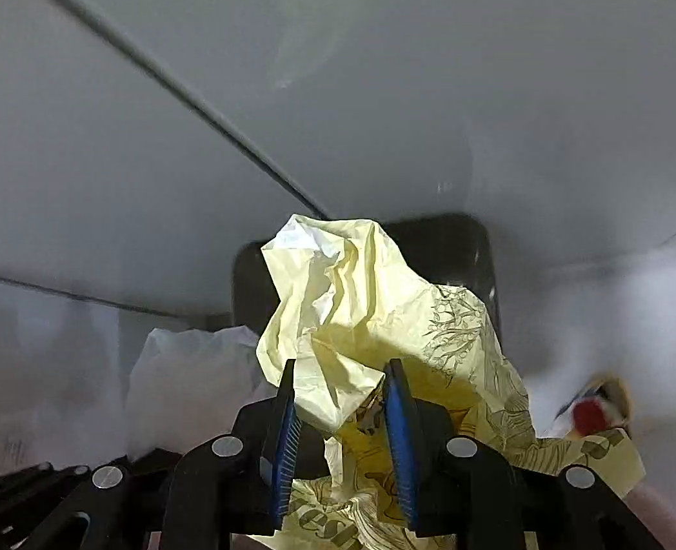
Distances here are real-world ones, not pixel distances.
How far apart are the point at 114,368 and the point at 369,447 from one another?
0.492 meters

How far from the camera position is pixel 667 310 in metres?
0.455

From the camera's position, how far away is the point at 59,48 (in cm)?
9.1

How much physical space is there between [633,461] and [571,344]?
48.9cm

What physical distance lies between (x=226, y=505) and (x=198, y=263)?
1.029 ft

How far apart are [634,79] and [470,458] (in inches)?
6.50

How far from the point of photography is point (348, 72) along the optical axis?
0.129m

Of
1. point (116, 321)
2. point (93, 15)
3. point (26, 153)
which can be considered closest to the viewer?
point (93, 15)

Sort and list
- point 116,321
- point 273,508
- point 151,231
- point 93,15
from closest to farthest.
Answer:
point 273,508 → point 93,15 → point 151,231 → point 116,321

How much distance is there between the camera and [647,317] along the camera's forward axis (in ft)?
1.529

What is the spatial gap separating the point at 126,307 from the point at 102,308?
0.047m

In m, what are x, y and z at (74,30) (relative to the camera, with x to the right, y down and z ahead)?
(-0.083, -0.077, 0.086)

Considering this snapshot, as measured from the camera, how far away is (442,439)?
0.260 ft

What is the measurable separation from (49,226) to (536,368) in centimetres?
59.9

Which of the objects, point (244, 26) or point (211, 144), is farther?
point (211, 144)

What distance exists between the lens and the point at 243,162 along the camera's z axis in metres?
0.186

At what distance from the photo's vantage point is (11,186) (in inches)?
6.49

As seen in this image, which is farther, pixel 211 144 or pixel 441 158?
pixel 441 158

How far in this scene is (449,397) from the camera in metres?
0.115

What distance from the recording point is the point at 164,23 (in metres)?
0.095

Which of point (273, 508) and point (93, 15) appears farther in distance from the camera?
point (93, 15)

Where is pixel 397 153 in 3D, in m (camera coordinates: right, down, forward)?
(0.029, -0.060, 0.188)

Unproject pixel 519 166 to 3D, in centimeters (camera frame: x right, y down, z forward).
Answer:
(10.4, -6.2, 20.5)
